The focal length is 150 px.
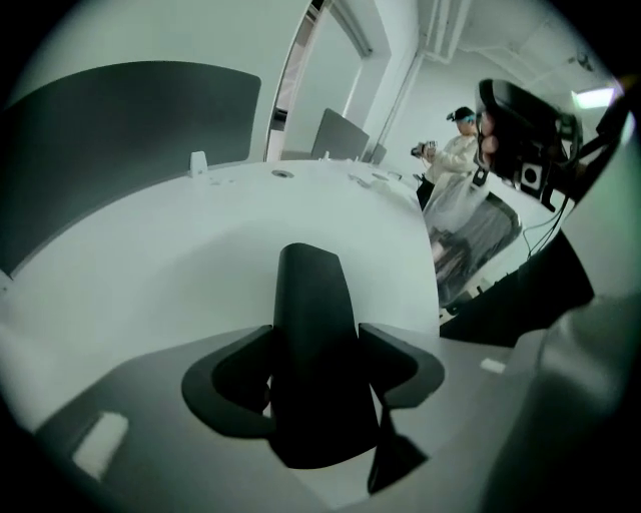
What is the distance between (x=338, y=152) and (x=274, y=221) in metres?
0.856

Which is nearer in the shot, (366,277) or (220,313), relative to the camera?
(220,313)

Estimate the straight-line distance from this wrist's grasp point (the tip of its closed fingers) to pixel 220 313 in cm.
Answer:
10.9

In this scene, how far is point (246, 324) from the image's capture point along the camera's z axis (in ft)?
0.433

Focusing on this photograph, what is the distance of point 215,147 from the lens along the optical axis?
0.286m

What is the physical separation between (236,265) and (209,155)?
13.09 inches

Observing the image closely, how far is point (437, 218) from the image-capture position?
29.19 inches

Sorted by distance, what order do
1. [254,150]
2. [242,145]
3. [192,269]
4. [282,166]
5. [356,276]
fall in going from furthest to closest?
[254,150] > [282,166] > [242,145] > [356,276] > [192,269]

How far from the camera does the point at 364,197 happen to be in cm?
50.4

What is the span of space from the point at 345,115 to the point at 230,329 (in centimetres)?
165.9

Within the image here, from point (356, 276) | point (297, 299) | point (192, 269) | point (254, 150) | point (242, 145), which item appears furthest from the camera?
point (254, 150)

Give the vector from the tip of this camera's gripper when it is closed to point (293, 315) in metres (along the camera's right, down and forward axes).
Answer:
(-0.027, -0.009, -0.005)

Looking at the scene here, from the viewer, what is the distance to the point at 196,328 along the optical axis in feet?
0.362

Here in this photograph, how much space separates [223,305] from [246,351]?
0.087m

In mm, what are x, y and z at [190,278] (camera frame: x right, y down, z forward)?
(-147, 27, 139)

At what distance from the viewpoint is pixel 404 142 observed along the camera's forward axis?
1.870 meters

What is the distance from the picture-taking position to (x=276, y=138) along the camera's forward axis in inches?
28.01

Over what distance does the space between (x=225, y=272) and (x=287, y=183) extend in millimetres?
315

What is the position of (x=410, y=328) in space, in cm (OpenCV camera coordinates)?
(12.9, 10.6, 18.7)

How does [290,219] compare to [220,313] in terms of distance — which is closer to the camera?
[220,313]

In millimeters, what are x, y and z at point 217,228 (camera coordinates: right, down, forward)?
(-156, -39, 201)

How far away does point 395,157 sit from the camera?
203.9 centimetres

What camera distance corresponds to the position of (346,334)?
10.8 cm

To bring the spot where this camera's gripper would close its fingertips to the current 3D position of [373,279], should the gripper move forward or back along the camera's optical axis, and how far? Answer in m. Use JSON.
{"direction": "forward", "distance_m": 0.123}

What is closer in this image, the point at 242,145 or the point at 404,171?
the point at 242,145

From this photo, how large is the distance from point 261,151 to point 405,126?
97.32 inches

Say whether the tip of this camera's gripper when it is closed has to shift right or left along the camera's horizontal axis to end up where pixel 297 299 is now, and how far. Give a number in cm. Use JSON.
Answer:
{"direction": "left", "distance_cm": 2.5}
